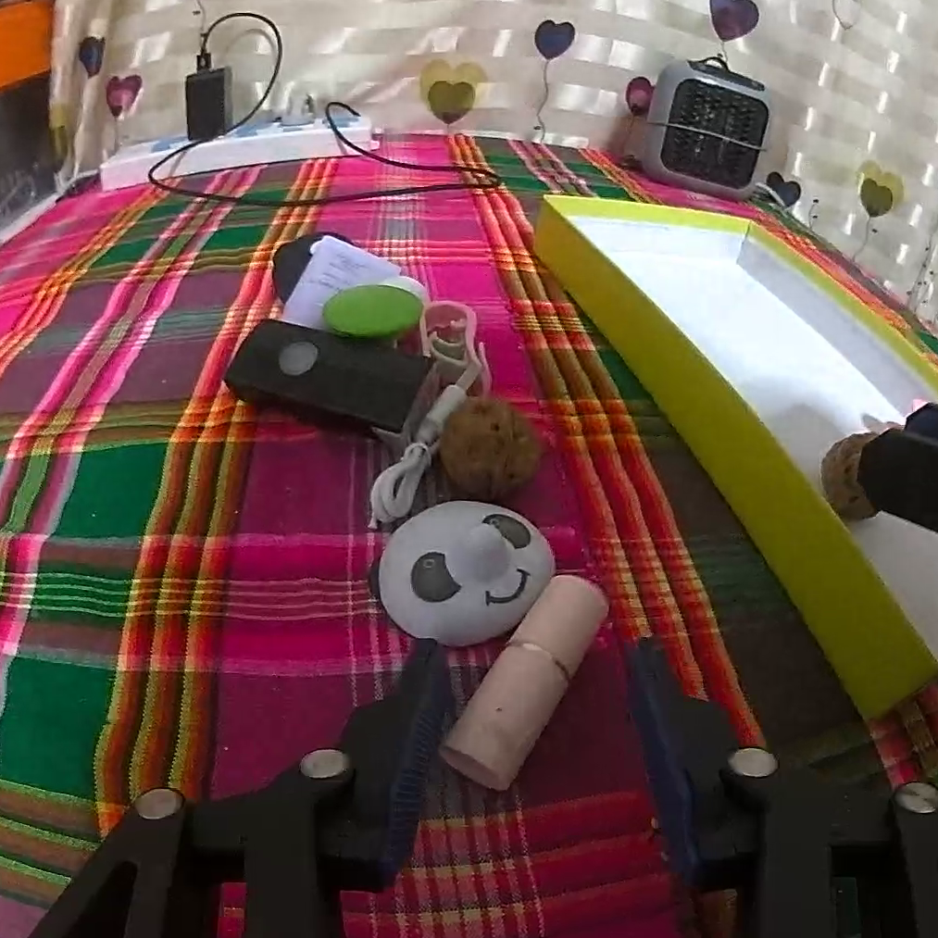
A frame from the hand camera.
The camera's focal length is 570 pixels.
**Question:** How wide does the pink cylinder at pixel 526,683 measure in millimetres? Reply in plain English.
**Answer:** About 16 millimetres, judging by the image.

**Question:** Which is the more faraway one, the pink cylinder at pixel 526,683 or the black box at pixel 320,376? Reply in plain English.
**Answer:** The black box, by depth.

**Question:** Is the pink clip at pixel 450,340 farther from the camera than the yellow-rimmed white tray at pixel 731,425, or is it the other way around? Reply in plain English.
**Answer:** I think the pink clip.

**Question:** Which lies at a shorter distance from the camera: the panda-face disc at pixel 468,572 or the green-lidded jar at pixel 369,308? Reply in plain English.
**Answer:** The panda-face disc is in front.

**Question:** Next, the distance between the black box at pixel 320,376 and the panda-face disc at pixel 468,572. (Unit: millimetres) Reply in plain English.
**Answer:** Around 78 millimetres.

